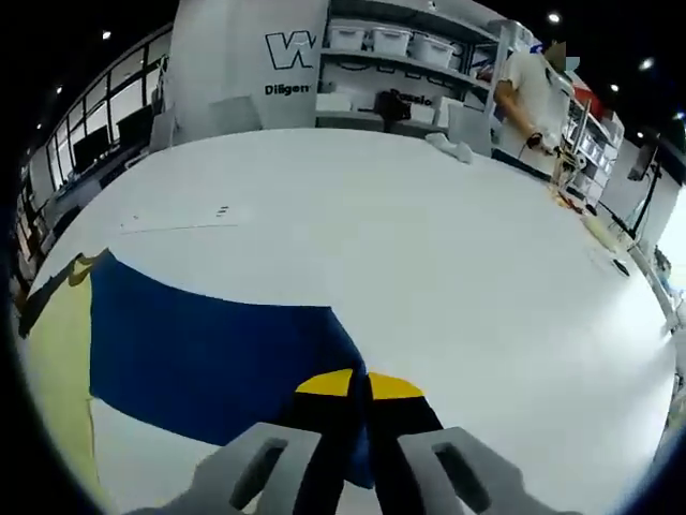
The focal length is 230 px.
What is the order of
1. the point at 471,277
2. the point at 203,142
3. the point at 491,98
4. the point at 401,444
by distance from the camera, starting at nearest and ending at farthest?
the point at 401,444 → the point at 471,277 → the point at 203,142 → the point at 491,98

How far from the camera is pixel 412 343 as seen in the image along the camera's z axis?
159mm

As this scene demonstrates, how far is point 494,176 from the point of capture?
1.763 ft

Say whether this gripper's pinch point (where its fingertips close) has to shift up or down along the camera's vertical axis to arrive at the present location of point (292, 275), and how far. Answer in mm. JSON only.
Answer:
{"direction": "up", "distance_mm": 50}

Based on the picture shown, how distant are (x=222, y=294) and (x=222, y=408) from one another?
3.90 inches

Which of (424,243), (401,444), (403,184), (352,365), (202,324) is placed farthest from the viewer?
(403,184)

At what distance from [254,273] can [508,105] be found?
1.18 meters

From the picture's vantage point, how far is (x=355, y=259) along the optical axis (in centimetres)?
21.7

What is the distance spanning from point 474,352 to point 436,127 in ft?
6.57

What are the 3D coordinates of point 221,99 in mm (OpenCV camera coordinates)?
(-1337, -1693, 1481)

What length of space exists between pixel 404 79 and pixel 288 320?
100.37 inches

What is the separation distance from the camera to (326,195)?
11.96 inches

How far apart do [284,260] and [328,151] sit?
365 millimetres

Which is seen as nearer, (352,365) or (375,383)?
(375,383)

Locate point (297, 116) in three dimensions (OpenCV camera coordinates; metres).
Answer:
(-0.585, -1.546, 1.867)

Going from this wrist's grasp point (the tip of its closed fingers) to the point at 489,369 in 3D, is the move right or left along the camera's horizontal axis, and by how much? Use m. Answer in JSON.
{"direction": "right", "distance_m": 0.095}

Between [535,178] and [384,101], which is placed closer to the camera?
[535,178]

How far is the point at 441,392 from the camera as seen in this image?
132 millimetres

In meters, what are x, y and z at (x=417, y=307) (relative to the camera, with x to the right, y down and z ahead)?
(0.052, 0.033, 0.184)

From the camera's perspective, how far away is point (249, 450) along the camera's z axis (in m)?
0.04

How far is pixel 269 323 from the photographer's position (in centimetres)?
14.4

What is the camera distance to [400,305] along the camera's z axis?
0.603 ft

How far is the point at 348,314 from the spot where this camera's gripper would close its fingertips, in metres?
0.05

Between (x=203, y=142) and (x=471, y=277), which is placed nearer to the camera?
(x=471, y=277)

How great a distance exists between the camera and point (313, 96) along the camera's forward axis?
174.5 cm

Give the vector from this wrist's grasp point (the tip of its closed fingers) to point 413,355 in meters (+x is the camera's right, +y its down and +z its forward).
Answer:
(0.031, 0.008, 0.024)

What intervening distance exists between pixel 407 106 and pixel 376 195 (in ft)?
5.69
